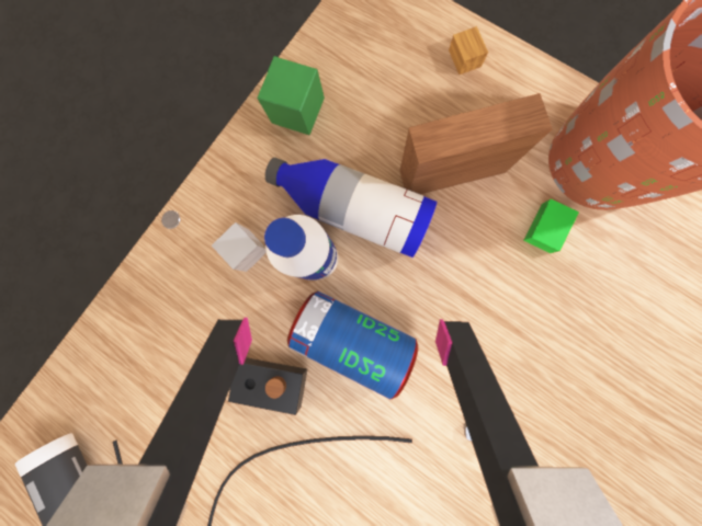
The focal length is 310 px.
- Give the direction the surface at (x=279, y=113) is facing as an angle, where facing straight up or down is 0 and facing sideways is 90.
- About 90 degrees
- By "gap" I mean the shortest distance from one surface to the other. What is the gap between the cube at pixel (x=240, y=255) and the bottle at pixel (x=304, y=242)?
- About 3.0 centimetres
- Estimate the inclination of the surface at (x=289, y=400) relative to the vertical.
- About 90 degrees
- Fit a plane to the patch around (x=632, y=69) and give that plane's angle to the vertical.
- About 1 degree
